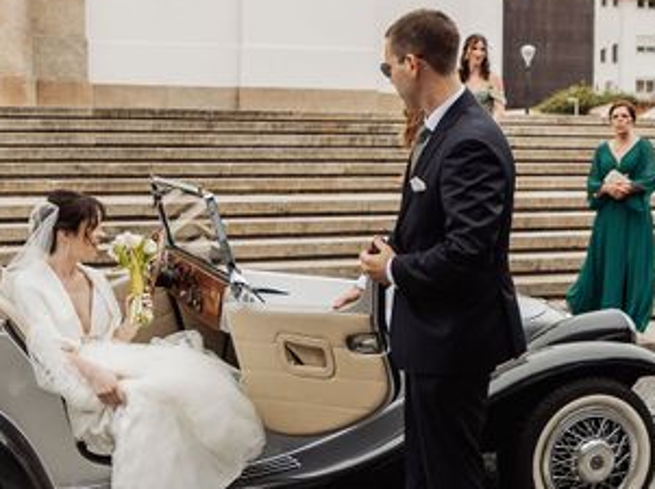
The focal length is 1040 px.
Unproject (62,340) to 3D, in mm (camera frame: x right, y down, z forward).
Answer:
(-933, 336, 3618)

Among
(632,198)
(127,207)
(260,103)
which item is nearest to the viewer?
(632,198)

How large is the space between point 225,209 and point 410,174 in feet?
20.4

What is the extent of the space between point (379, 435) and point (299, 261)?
5030mm

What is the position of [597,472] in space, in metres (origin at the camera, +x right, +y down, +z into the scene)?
(1.05, 0.89, 4.12)

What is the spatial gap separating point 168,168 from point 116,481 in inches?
294

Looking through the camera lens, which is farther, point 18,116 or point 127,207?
point 18,116

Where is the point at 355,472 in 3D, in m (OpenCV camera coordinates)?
(0.10, 0.84, 3.83)

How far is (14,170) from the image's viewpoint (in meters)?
9.95

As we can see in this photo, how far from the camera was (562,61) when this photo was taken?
6147 centimetres

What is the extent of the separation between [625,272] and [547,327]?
3437 millimetres

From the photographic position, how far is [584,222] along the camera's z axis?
1012cm

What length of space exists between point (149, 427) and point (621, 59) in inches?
2716

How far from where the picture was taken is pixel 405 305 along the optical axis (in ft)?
10.6

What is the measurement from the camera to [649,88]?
69.1 meters

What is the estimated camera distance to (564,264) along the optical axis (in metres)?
9.22

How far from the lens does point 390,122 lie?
1427 centimetres

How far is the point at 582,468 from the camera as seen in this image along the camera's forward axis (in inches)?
161

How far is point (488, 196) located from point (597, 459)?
5.11ft

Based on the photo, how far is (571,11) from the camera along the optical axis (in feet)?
203

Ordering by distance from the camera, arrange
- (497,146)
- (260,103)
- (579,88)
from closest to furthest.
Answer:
(497,146), (260,103), (579,88)

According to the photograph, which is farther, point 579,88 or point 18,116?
point 579,88

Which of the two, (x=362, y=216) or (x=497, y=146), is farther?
(x=362, y=216)
